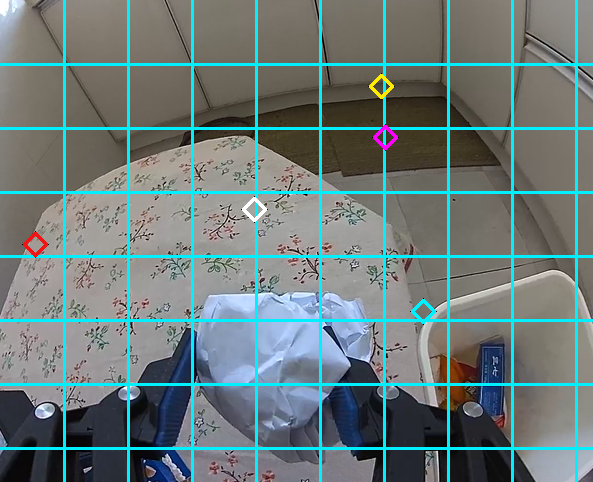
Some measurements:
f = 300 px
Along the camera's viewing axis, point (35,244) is 0.39 m out.
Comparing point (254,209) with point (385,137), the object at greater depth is point (385,137).
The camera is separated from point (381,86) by 0.90 m.
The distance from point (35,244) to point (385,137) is 0.91 m.
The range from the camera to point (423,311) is 0.51 m.
